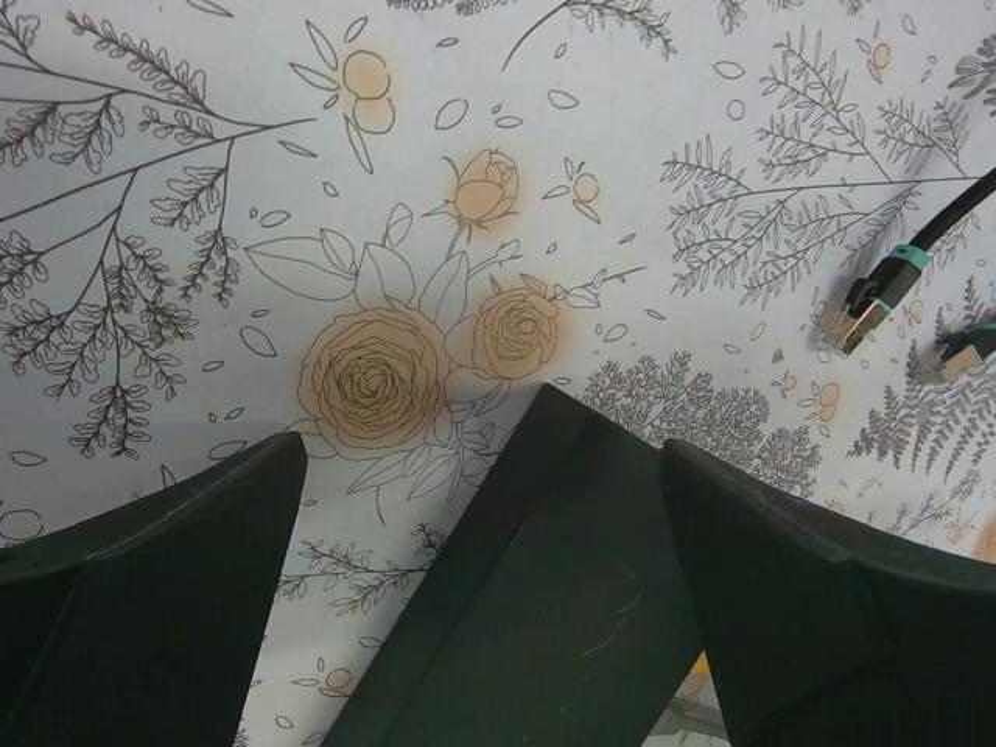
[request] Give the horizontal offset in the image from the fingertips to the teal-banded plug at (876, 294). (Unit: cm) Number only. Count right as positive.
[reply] 13.5
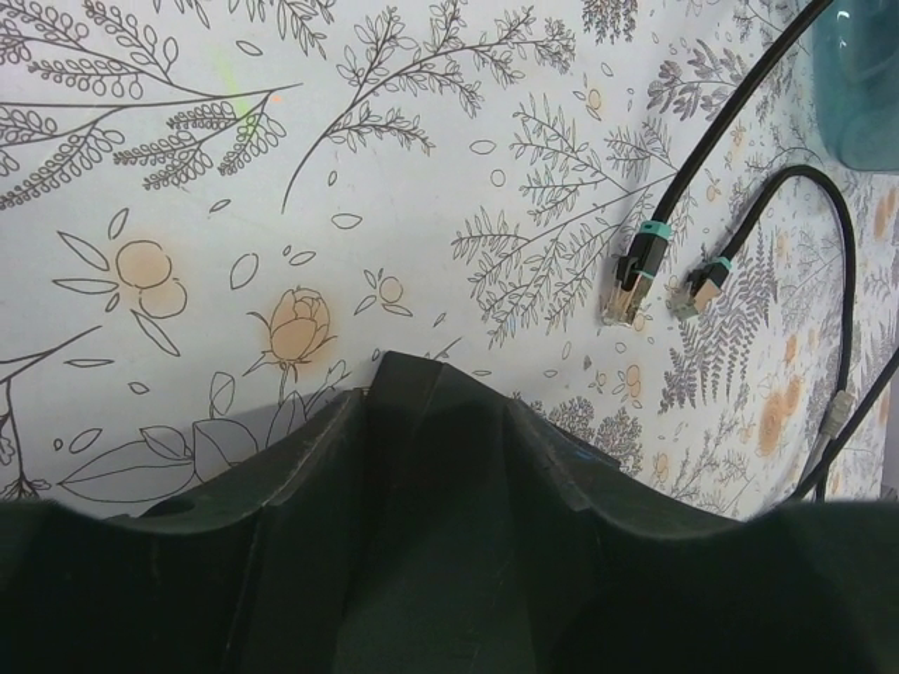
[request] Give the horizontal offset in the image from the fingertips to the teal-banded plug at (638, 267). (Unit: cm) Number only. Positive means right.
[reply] 7.9
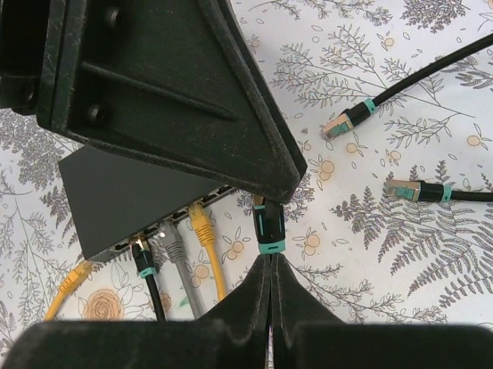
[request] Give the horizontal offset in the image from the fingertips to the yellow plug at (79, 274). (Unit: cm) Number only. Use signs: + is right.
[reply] -16.8
